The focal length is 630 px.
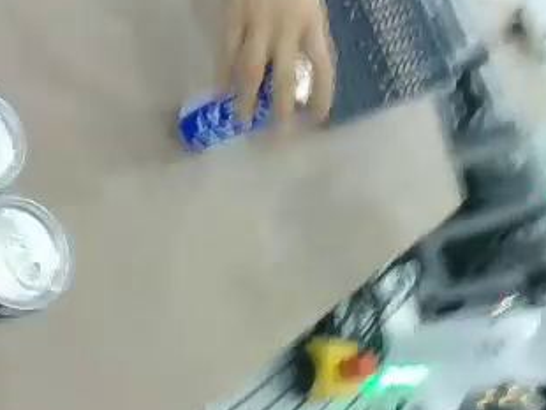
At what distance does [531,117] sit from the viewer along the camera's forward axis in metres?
2.509

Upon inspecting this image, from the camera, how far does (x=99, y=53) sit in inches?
21.77

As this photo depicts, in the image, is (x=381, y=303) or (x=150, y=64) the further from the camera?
(x=381, y=303)

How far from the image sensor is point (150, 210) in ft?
1.807

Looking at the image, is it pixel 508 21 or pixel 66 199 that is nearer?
pixel 66 199

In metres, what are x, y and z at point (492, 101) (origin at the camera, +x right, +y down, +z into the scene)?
(1.202, -0.601, 3.367)

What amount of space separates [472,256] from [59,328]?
276.6cm

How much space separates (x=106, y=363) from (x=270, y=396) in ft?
1.287

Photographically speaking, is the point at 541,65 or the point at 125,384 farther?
the point at 541,65

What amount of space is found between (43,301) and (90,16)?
1.165 feet

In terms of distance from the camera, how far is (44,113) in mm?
489

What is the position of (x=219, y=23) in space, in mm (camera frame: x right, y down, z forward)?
(-58, -207, 703)

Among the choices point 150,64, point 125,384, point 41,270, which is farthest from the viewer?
point 150,64

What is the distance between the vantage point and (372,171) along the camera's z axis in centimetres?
89.2

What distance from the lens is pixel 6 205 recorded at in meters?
0.283

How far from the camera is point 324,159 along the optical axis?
0.801 m

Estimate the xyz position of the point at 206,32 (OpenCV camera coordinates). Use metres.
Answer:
(-0.070, -0.191, 0.684)

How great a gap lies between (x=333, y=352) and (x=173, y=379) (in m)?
0.375

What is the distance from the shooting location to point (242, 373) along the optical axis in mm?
585

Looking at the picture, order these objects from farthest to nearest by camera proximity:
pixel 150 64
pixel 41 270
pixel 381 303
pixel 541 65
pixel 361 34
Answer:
pixel 541 65 → pixel 381 303 → pixel 361 34 → pixel 150 64 → pixel 41 270

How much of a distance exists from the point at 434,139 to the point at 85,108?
0.741 meters

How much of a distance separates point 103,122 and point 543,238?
2.571 meters

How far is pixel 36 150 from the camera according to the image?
0.473 m
